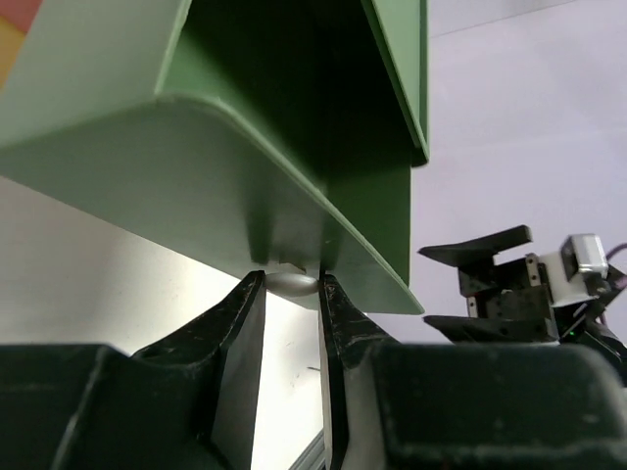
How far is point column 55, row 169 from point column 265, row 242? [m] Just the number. 0.057
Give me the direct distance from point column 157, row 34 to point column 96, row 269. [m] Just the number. 0.248
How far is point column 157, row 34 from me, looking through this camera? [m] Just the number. 0.066
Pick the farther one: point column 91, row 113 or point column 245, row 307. point column 245, row 307
